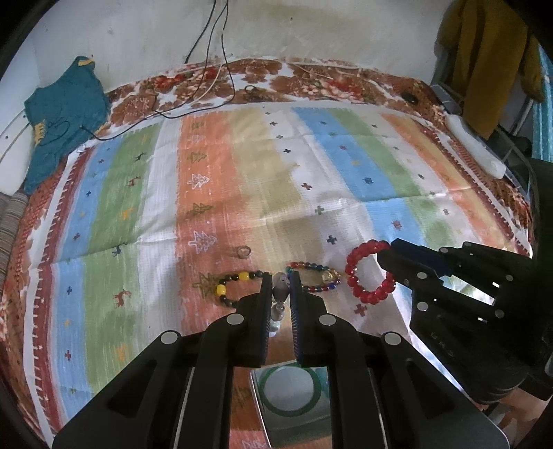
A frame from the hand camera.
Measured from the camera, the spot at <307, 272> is 28.9 cm away.
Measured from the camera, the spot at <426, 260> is 13.0 cm away.
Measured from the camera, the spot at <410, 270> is 12.5 cm away.
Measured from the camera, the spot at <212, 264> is 28.0 cm away.
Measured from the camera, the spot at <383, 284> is 15.0 cm away.
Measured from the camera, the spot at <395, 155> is 48.3 cm away.
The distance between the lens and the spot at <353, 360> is 5.4 cm.
